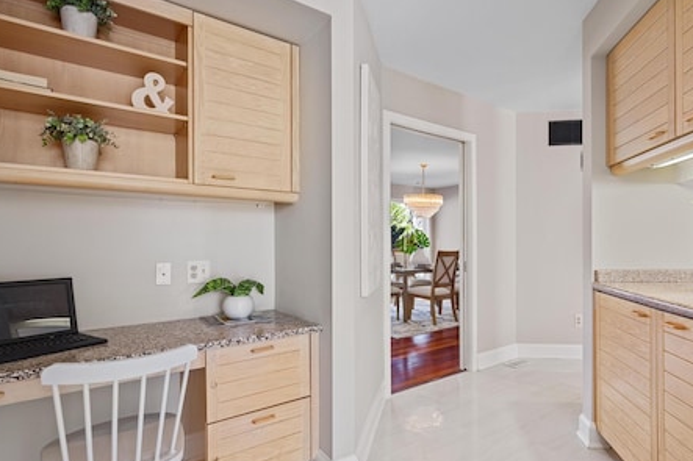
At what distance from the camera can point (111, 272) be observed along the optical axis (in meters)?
1.93

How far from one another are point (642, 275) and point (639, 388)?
0.73m

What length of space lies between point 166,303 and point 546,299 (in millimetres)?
3258

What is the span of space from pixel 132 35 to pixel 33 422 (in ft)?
5.78

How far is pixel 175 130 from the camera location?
2.01 m

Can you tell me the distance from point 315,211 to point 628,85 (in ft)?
5.61

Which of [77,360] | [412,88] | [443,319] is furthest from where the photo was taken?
[443,319]

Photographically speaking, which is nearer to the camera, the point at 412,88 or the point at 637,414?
the point at 637,414

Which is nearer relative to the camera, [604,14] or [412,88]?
[604,14]

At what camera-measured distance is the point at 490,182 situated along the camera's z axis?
3557mm

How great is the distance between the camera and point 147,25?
192cm

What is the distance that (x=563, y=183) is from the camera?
357 cm

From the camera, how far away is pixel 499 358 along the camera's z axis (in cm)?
353

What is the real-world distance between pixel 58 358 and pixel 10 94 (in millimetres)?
999

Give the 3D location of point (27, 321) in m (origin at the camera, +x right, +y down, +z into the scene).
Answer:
(-1.21, 0.35, 1.66)

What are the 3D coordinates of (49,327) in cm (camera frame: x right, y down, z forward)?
(-116, 39, 170)

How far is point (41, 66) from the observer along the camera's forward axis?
1.83 metres

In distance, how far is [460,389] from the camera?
296 centimetres

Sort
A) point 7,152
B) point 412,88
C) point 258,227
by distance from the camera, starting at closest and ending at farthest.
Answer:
point 7,152, point 258,227, point 412,88

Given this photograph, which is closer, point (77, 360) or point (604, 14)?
point (77, 360)

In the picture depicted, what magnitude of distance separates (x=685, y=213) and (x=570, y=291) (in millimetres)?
1734

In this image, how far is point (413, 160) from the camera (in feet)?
19.9

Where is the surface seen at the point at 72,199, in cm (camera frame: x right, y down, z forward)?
(-117, -13, 188)
